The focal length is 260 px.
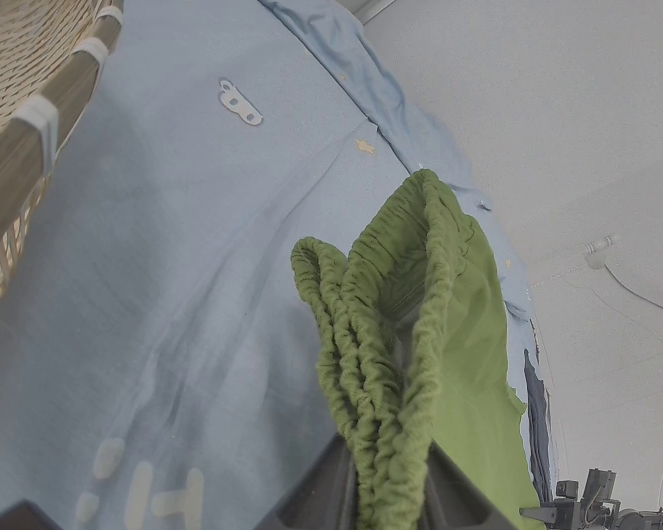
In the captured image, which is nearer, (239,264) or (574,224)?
(239,264)

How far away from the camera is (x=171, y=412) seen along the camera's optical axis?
0.085 metres

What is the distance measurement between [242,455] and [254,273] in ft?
0.300

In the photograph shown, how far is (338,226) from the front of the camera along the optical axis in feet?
0.729

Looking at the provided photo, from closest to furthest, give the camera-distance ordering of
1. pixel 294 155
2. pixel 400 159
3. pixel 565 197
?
pixel 294 155 < pixel 400 159 < pixel 565 197

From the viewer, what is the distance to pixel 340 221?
227mm

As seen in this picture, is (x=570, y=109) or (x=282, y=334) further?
(x=570, y=109)

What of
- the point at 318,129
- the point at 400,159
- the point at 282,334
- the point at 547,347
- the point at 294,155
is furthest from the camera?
the point at 547,347

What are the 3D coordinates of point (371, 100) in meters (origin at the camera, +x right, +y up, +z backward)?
(0.062, 0.300, -0.430)

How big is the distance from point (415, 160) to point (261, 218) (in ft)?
1.301

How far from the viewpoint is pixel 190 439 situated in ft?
0.278

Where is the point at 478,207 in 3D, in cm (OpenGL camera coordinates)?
(37.4, 16.0, -59.8)

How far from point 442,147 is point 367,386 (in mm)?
634

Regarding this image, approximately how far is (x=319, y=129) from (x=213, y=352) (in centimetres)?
25.3

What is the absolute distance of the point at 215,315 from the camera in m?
0.118

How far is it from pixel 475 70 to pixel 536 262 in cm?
106.5

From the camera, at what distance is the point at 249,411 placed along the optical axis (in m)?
0.107

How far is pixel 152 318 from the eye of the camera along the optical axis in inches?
3.85

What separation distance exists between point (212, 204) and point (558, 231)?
1678 millimetres

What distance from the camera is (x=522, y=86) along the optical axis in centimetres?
97.9

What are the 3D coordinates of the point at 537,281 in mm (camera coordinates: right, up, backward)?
(1016, -61, -1035)

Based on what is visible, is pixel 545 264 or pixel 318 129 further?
pixel 545 264

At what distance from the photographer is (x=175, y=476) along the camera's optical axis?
0.239 feet
